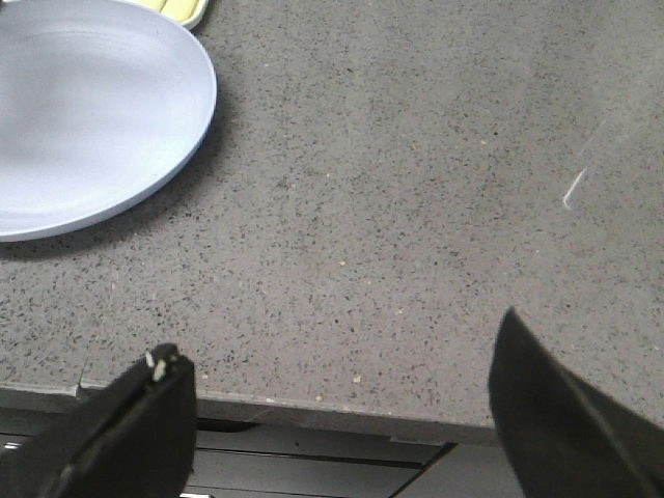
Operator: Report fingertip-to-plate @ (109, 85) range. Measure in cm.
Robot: ~34.5 cm
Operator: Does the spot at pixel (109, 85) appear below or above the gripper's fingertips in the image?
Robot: above
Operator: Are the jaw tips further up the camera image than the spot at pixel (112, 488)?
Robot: yes
